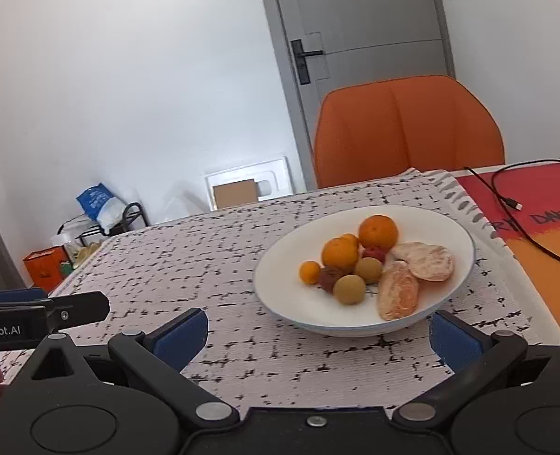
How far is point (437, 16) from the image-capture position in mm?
1394

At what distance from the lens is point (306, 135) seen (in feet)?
5.736

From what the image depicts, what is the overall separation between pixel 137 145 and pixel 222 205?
25.37 inches

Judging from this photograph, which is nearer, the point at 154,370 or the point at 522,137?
the point at 154,370

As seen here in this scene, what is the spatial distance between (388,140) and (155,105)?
1454mm

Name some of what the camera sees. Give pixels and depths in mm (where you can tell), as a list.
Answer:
- oranges (340,253): 336 mm
- black cable (553,256)

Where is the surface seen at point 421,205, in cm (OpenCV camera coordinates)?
(19.5, -3.1, 45.3)

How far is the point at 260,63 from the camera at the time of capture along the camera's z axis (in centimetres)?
163.1

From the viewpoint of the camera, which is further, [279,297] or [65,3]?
[65,3]

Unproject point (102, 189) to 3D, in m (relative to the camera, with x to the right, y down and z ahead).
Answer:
(-1.117, -0.235, 1.966)

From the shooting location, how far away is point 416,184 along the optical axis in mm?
507

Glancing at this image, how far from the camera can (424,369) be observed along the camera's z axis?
21.9cm

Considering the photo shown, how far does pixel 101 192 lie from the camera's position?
1.940 m

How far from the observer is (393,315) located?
0.865ft

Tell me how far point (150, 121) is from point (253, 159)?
64.8 centimetres

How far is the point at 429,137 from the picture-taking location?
0.798 meters

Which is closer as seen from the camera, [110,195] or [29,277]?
[110,195]

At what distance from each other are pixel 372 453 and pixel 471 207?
410 millimetres
